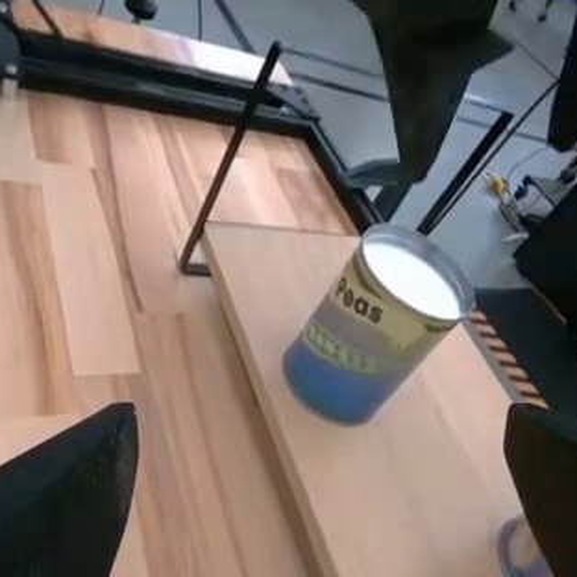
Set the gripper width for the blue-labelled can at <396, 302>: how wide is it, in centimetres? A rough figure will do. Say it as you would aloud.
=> Six centimetres
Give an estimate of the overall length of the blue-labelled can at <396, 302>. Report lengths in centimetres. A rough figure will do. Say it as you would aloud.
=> Eleven centimetres
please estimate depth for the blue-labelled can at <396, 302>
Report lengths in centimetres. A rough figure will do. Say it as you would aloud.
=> Twenty-nine centimetres
